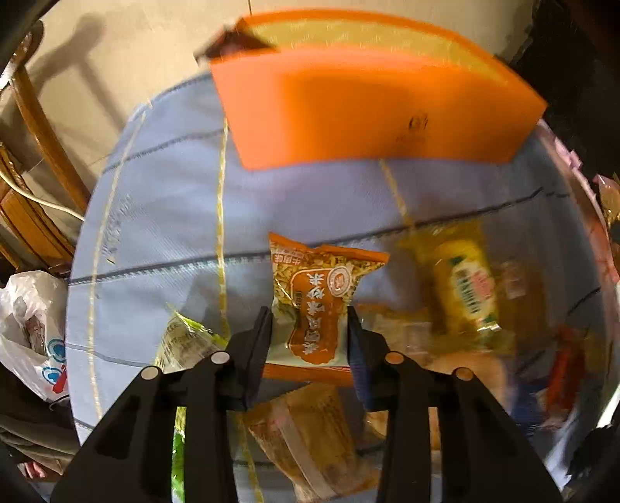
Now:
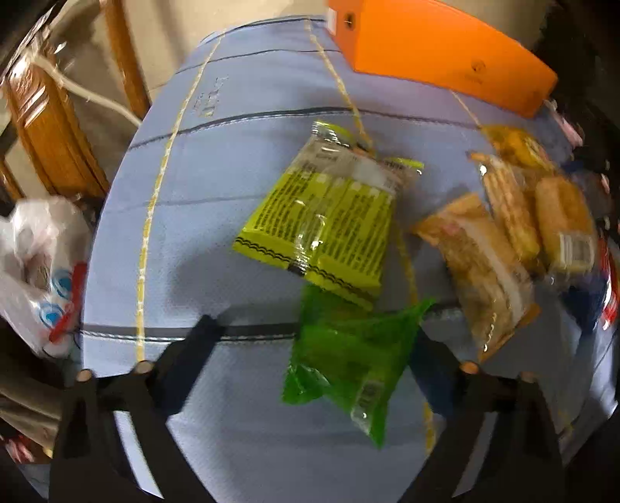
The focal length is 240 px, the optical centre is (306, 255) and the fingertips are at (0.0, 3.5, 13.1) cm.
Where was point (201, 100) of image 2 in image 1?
[110, 234]
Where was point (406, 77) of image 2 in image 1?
[318, 161]
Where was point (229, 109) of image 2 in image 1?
[129, 252]
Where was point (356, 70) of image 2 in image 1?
[249, 168]
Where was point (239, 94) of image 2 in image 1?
[139, 224]
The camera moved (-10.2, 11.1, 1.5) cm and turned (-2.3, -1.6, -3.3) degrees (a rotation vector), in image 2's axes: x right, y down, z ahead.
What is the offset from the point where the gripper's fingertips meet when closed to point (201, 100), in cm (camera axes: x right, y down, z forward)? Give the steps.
Match in image 1: (110, 234)
Lens distortion: too large to triangulate
Depth ~ 18.9 cm
Right of the camera ~ -10.8 cm
Down from the camera ~ -15.9 cm
Offset = (right, down, depth) - fingertips = (-10.8, -15.9, 18.9) - (0.0, 3.5, 13.1) = (-10.8, -19.4, 5.8) cm
Would closing now pinch that exact spot? no
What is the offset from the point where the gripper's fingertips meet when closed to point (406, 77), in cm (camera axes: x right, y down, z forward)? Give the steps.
Match in image 1: (318, 161)
Lens distortion: too large to triangulate
Depth ~ 19.5 cm
Right of the camera ~ 11.2 cm
Down from the camera ~ -19.9 cm
Offset = (right, down, depth) - fingertips = (11.2, -19.9, 19.5) - (0.0, 3.5, 13.1) = (11.2, -23.4, 6.4) cm
Would closing now pinch that exact spot? no
